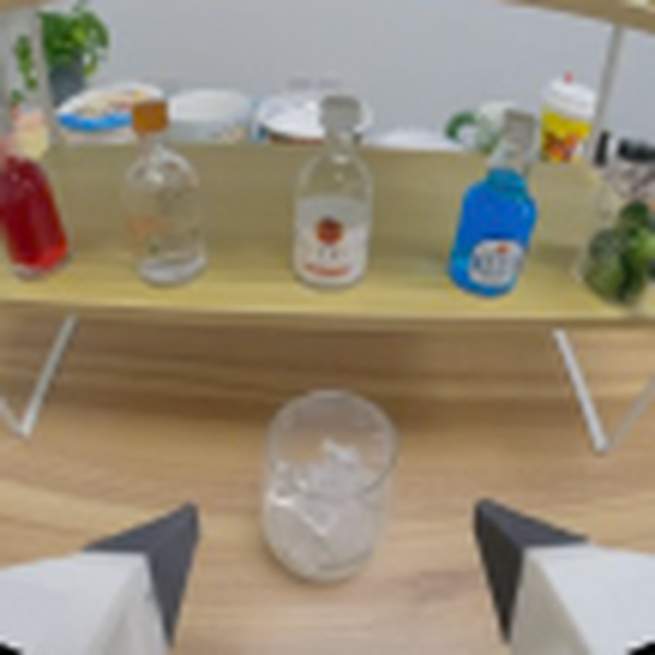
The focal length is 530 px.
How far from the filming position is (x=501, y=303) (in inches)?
10.88

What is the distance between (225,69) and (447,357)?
71.26 inches

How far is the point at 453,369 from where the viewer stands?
0.45m

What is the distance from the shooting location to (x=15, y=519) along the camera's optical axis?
32.1 centimetres

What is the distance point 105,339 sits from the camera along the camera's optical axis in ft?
1.50

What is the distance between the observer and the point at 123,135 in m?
0.57

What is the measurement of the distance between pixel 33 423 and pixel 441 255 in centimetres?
34.4

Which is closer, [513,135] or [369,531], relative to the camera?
[513,135]

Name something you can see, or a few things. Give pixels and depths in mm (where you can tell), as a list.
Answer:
- clear glass tumbler (327, 477)
- blue bottle (495, 225): 247 mm
- two-tier wooden shelf (249, 285): 279 mm
- red bottle (27, 201): 239 mm

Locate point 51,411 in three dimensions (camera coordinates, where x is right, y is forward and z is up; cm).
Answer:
(-23.0, 39.5, -7.7)

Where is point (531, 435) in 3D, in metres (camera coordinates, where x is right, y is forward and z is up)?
(0.166, 0.402, -0.092)

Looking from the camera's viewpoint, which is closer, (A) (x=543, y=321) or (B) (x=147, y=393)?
(A) (x=543, y=321)

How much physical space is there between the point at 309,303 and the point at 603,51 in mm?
2204

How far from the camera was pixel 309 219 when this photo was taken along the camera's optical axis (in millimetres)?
249

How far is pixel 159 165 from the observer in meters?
0.23

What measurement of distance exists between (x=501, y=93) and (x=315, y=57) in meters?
0.78

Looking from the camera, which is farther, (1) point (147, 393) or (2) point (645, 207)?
(1) point (147, 393)

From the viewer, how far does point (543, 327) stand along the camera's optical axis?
0.27 m
